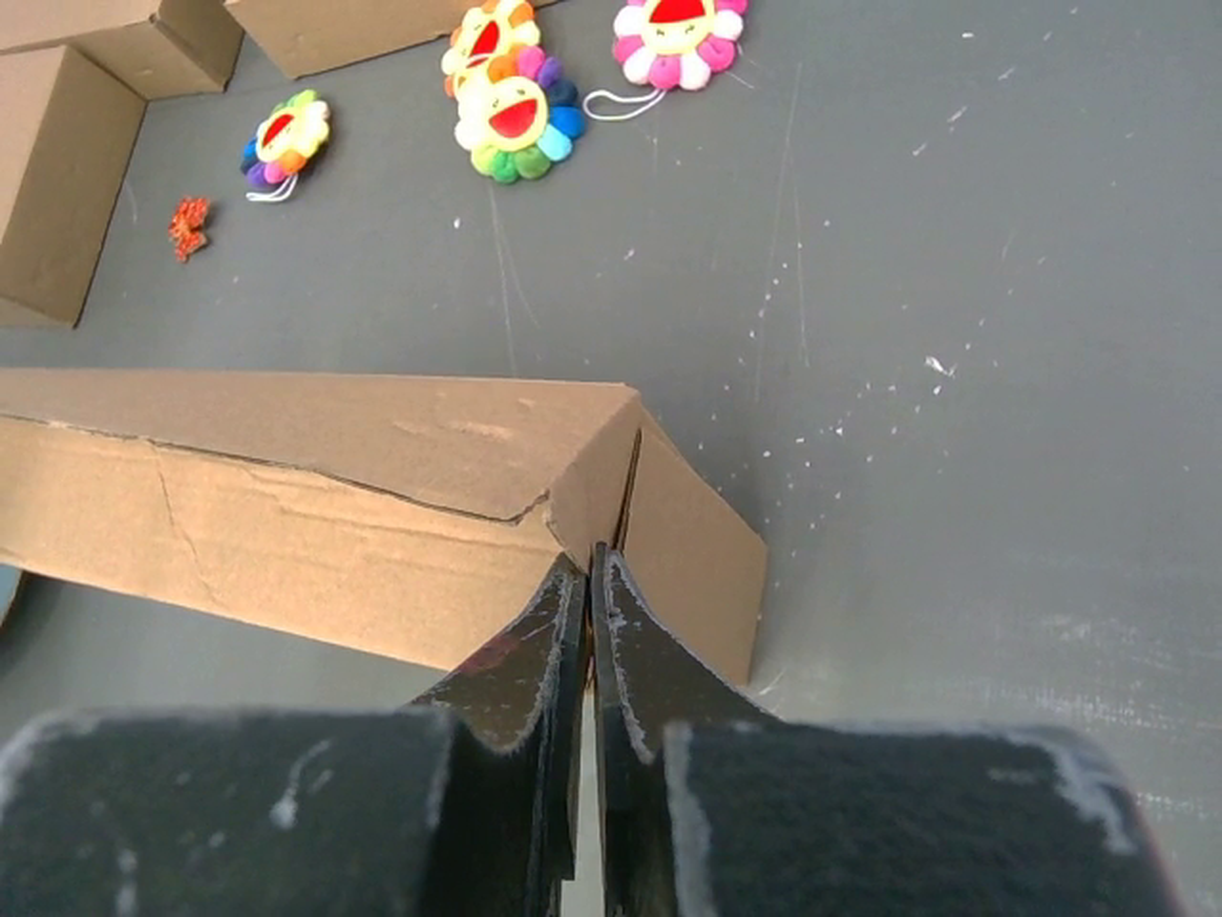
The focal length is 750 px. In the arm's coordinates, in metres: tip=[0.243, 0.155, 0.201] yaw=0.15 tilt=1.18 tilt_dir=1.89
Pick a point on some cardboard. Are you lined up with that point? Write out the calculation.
Cardboard: pixel (375, 514)
Going straight down, the gripper lands at: (709, 607)
Offset right in the picture ≈ -0.062 m
Offset up in the picture ≈ 0.016 m
Picture right, in the arm's axes = (cos(yaw), sin(yaw)) = (cos(0.15), sin(0.15)) = (0.989, 0.149)
Picture up, in the arm's axes = (-sin(yaw), cos(yaw)) = (-0.149, 0.989)
Move = offset right × picture right + offset up × picture up = -0.062 × (0.989, 0.149) + 0.016 × (-0.149, 0.989) = (-0.064, 0.007) m
Goal = tip + move = (0.243, 0.155) + (-0.064, 0.007) = (0.179, 0.162) m
Length of the move = √((-0.064)² + 0.007²) = 0.064 m
Lined up (within 0.02 m)? 0.064 ≥ 0.02, so no
